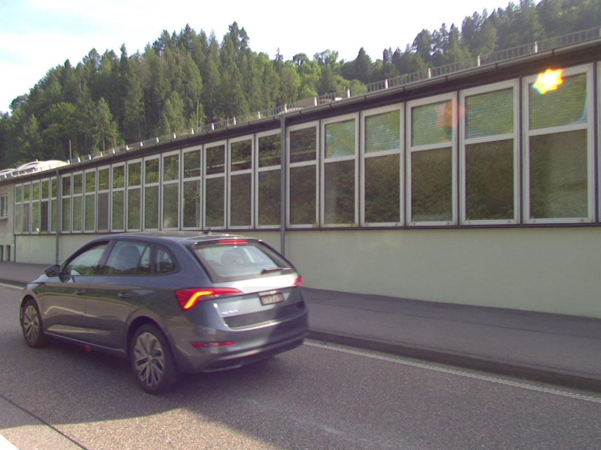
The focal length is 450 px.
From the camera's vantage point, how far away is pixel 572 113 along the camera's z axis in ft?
24.4

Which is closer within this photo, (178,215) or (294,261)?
(294,261)

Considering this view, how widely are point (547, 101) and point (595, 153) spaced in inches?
52.4

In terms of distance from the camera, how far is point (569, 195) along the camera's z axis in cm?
752

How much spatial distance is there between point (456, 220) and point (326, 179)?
304 cm

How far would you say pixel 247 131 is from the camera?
1155 centimetres

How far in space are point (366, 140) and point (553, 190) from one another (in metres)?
3.51

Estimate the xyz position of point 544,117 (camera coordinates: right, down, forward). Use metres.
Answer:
(3.94, -1.71, 7.69)

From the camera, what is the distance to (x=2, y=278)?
13054 millimetres

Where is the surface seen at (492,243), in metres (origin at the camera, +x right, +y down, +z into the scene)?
(3.28, 0.31, 8.05)

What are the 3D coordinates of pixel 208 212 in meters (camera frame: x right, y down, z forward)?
(-2.66, -0.35, 12.66)

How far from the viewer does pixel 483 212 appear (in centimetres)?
820

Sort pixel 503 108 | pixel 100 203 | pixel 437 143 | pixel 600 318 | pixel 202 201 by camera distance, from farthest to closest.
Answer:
1. pixel 100 203
2. pixel 202 201
3. pixel 437 143
4. pixel 503 108
5. pixel 600 318

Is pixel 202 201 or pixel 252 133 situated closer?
pixel 252 133

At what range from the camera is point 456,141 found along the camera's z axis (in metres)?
8.40

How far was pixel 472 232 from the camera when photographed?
8241mm

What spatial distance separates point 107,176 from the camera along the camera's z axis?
18.5 meters

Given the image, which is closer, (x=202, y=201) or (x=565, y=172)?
(x=565, y=172)

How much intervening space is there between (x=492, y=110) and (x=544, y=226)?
6.92ft

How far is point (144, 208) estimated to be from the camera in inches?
559

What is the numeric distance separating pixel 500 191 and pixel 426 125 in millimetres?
1804

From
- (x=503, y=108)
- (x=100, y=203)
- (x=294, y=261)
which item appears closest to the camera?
(x=294, y=261)

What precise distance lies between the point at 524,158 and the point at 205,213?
792 centimetres
